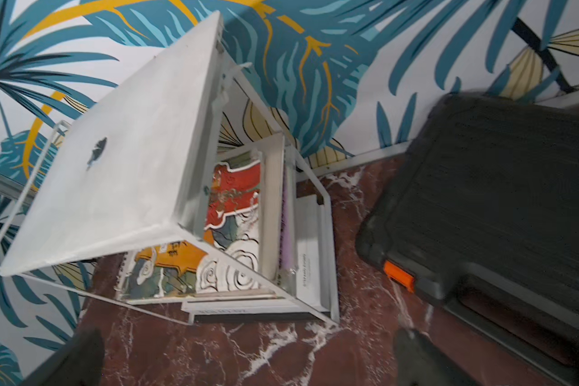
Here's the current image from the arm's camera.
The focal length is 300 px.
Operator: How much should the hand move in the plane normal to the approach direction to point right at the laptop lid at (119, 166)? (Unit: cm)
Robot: 11.4 cm to the left, 3.0 cm down
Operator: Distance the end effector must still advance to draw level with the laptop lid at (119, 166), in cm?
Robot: 18.0 cm
